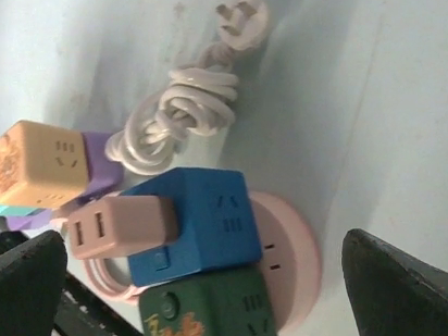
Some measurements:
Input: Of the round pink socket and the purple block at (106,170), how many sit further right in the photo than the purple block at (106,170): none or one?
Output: one
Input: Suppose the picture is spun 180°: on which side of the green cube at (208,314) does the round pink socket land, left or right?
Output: left
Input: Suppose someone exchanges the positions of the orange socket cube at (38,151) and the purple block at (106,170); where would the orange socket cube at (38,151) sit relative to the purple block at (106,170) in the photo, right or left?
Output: right
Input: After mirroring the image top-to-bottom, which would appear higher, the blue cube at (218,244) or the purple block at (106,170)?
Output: the blue cube
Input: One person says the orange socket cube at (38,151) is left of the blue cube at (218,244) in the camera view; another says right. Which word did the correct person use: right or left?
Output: left
